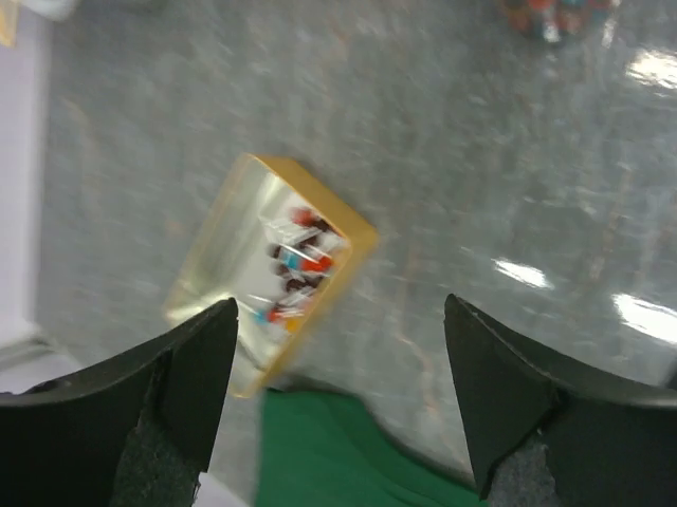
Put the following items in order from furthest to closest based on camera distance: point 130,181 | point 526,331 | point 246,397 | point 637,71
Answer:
point 130,181 → point 246,397 → point 526,331 → point 637,71

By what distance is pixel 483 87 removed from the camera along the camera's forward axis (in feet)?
0.909

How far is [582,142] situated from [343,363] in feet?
0.820

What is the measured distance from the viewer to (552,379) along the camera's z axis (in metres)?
0.076

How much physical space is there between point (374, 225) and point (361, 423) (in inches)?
6.69

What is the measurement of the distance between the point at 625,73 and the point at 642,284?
0.419 ft

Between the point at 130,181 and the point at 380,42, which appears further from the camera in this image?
the point at 130,181

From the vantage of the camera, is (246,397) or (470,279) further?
(246,397)

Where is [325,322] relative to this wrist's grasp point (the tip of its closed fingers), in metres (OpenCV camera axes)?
(-0.016, 0.041, 0.219)

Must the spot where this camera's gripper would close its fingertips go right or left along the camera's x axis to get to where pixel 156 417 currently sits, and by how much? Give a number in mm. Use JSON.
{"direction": "left", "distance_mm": 37}

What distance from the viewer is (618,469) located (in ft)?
0.186

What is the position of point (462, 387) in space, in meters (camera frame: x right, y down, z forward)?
(0.035, 0.039, 0.123)

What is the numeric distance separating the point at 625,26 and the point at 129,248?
490 millimetres

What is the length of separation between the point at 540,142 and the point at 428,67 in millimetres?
93

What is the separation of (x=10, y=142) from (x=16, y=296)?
23.2 cm

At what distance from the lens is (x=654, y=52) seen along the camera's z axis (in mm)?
234

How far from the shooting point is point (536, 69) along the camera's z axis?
0.261m

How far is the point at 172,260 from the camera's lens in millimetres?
444

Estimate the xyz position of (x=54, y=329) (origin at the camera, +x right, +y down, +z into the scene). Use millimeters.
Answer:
(-411, 105, 581)

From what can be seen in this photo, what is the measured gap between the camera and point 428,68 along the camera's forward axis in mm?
291

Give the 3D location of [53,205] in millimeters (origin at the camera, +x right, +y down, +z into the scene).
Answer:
(-377, -64, 530)

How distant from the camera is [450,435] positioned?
0.332 metres

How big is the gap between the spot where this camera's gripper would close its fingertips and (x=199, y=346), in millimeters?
55

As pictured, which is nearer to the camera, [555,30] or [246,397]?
[555,30]

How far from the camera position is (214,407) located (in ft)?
0.394

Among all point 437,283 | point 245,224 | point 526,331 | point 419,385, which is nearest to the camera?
point 526,331

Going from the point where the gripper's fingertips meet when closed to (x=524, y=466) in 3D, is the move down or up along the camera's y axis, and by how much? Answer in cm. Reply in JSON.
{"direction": "down", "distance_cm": 2.3}
